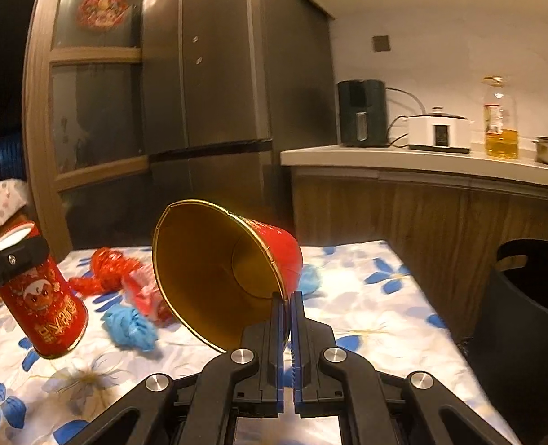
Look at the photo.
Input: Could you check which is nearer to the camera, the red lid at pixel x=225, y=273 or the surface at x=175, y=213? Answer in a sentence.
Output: Of the red lid at pixel x=225, y=273 and the surface at x=175, y=213, the shallower in depth is the surface at x=175, y=213.
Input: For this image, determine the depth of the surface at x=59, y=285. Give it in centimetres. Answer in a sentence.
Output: The z-distance from the camera to the surface at x=59, y=285 is 15.2 cm.
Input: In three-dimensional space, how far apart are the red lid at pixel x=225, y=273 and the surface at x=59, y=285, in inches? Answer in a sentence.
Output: A string stretched from the red lid at pixel x=225, y=273 to the surface at x=59, y=285 would measure 5.0 in.
